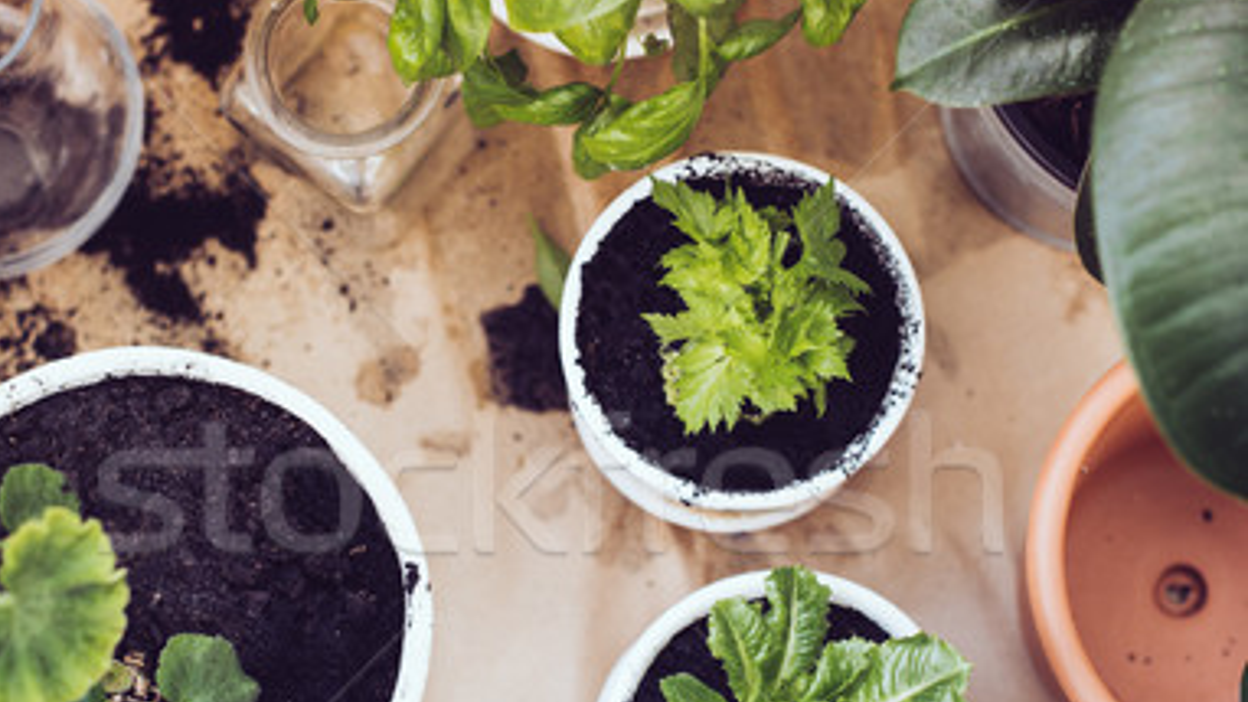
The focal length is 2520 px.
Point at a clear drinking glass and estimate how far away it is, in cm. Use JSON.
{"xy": [334, 96], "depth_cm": 89.3}
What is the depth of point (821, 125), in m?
0.896
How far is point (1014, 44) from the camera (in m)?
0.719
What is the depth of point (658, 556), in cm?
87.7
